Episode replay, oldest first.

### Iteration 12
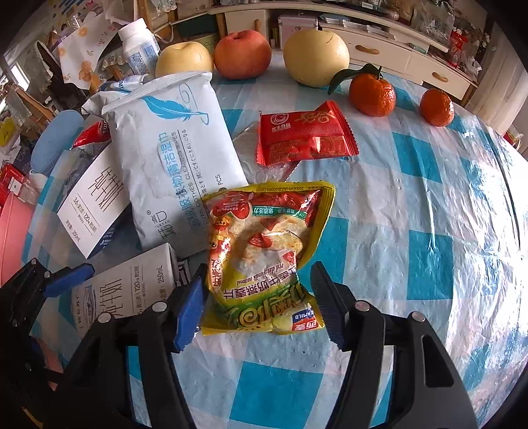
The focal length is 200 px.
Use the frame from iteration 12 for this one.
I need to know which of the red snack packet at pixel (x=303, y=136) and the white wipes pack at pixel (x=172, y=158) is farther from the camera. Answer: The red snack packet.

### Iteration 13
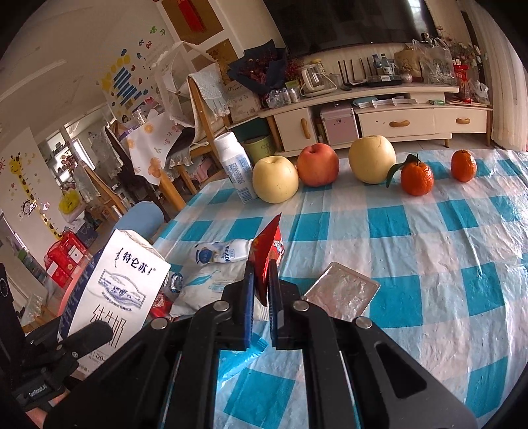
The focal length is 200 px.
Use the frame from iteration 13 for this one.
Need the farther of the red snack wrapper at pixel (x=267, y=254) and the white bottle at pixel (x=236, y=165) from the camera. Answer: The white bottle.
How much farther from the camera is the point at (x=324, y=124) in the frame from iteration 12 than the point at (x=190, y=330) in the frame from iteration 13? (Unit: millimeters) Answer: 79 millimeters.
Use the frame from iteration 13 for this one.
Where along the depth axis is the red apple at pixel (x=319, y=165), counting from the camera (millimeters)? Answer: 311 millimeters.
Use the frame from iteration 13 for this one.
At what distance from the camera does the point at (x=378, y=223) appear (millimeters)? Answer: 232 millimeters.
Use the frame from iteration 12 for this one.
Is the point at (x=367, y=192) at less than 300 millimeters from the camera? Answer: Yes.
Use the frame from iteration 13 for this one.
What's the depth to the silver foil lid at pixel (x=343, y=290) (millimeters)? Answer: 176 millimeters.
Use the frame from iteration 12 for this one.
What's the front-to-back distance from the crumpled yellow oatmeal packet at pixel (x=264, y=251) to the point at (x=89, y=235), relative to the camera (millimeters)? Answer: 22 millimeters.
